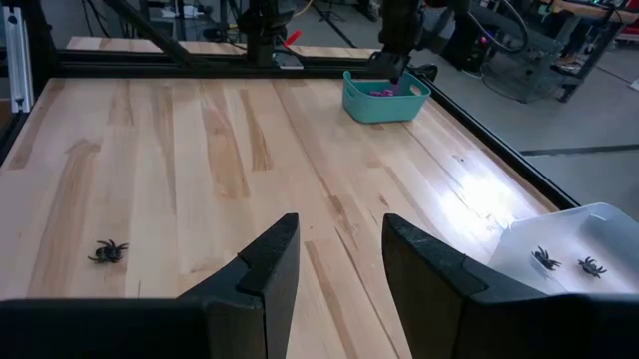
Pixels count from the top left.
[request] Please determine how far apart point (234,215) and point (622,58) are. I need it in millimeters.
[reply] 6308 mm
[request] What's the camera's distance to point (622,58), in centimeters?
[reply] 454.0 cm
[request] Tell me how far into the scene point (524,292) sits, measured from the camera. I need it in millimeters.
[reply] 61 mm
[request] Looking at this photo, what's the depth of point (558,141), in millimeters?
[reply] 2646 mm
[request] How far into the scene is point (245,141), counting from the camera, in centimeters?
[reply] 49.4 cm
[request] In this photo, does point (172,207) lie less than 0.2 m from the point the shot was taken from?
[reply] no
